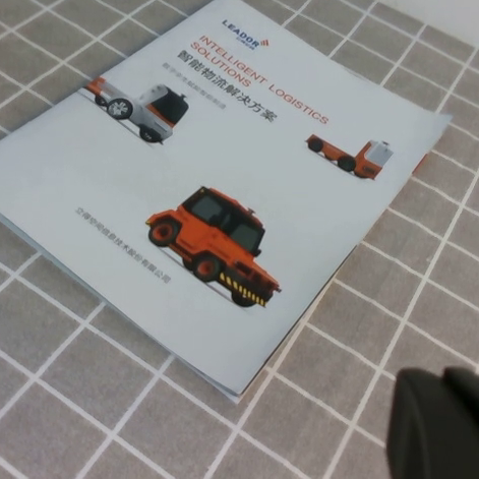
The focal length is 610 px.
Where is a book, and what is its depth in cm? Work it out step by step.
Position in the image: (204, 184)
Endpoints: (102, 74), (342, 260)
Size in pixels = sqrt((342 - 102)**2 + (260 - 74)**2) = 304 px
Physical size ~ 21.6 cm
Depth = focal length * physical size / size in pixels = 610 * 21.6 / 304 = 43.3 cm
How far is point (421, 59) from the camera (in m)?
0.545
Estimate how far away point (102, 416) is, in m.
0.311
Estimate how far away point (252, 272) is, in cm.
37.7
